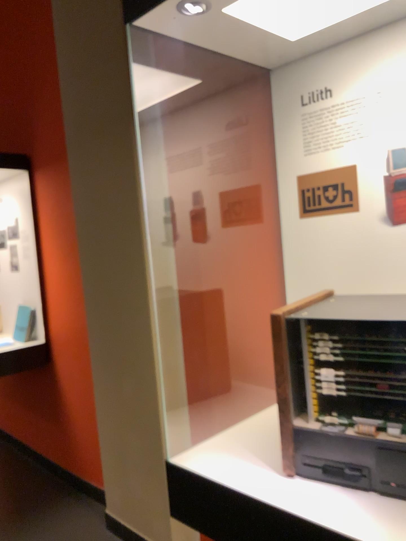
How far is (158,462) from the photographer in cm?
196

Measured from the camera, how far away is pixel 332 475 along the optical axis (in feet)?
3.24

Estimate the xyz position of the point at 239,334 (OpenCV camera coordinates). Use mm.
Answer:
(146, 274, 1807)

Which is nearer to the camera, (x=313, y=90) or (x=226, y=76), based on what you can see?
(x=313, y=90)

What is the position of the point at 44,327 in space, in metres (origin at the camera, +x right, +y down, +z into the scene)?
(-1.07, 0.43, 3.10)

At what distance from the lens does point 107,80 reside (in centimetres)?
198

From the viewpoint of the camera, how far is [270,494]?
959 millimetres

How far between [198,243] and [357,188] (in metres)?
0.57

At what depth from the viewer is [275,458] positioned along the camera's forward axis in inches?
44.1

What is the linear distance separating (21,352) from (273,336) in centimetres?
227

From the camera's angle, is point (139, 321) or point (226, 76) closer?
point (226, 76)

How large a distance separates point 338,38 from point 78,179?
138cm

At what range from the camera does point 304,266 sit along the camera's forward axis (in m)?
1.49

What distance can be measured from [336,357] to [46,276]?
2.25 meters

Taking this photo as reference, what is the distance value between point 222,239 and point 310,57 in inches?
27.0

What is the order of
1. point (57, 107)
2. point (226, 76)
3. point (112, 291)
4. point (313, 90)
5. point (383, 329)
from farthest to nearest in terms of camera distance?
point (57, 107), point (112, 291), point (226, 76), point (313, 90), point (383, 329)

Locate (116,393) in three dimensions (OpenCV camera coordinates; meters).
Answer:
(-0.41, 0.61, 2.17)

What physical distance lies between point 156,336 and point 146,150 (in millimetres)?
858

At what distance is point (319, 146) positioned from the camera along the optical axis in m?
1.40

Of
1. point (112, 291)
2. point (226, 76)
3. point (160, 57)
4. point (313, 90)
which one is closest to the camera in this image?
point (313, 90)

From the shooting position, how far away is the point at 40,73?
2.66 meters

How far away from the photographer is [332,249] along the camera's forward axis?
1400mm

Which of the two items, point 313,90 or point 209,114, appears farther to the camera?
point 209,114
